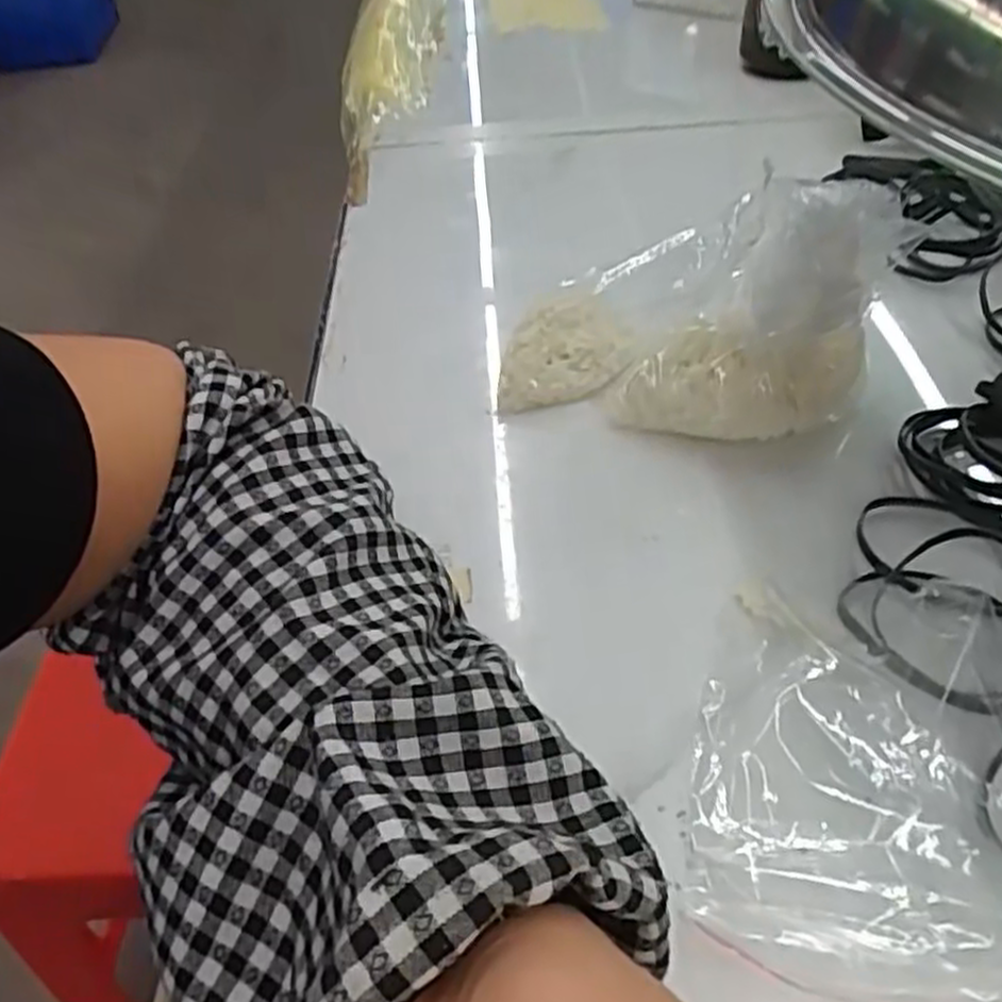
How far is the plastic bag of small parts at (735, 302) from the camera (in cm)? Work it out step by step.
Opposite edges: (498, 408), (921, 230)
Actual size ≈ 19.7 cm
Apparent size = √((921 − 498)² + (408 − 230)²) = 459 px
Focal length ≈ 840 px
Distance from the camera = focal length × actual size / apparent size = 840 × 19.7 / 459 = 36.1 cm
